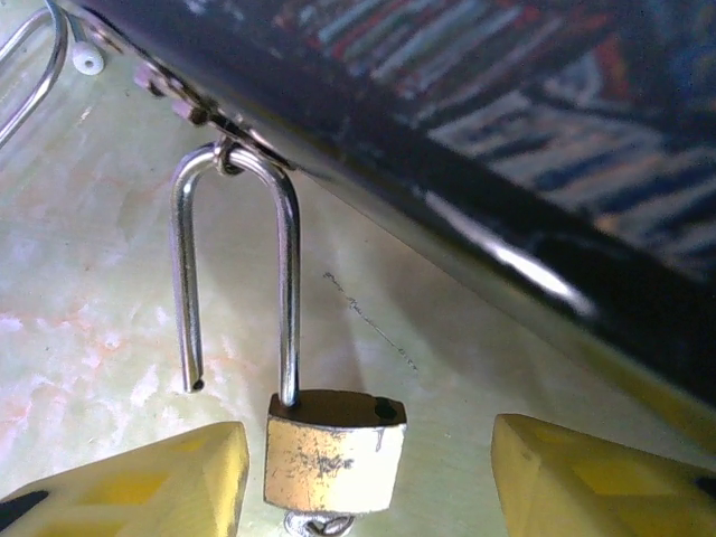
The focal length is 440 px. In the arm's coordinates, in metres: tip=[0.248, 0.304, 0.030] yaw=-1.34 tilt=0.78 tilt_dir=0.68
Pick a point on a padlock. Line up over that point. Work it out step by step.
Padlock: pixel (333, 448)
Spot straight below the gripper: (369, 439)
Gap right in the image: about -0.007 m
Gap up in the image: about -0.002 m
Image right, in the arm's axes = (cos(yaw), sin(yaw)) = (cos(-1.34), sin(-1.34)) = (0.229, -0.973)
Image up, in the arm's axes = (-sin(yaw), cos(yaw)) = (0.973, 0.229)
Move = gap right * image right + gap up * image up = -0.007 * (0.229, -0.973) + (-0.002) * (0.973, 0.229) = (-0.004, 0.006) m
Target = tip + move = (0.248, 0.304) + (-0.004, 0.006) = (0.244, 0.310) m
Distance to move = sqrt((-0.004)^2 + 0.006^2) = 0.007 m
Already lined up (within 0.02 m)? 0.007 < 0.02, so yes
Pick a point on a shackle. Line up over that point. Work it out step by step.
Shackle: pixel (289, 280)
Spot straight below the gripper: (369, 439)
Gap right in the image: about -0.008 m
Gap up in the image: about 0.033 m
Image right, in the arm's axes = (cos(yaw), sin(yaw)) = (cos(-1.34), sin(-1.34)) = (0.229, -0.973)
Image up, in the arm's axes = (-sin(yaw), cos(yaw)) = (0.973, 0.229)
Move = gap right * image right + gap up * image up = -0.008 * (0.229, -0.973) + 0.033 * (0.973, 0.229) = (0.030, 0.015) m
Target = tip + move = (0.248, 0.304) + (0.030, 0.015) = (0.278, 0.319) m
Distance to move = sqrt(0.030^2 + 0.015^2) = 0.034 m
Already lined up (within 0.02 m)? 0.034 >= 0.02, so no
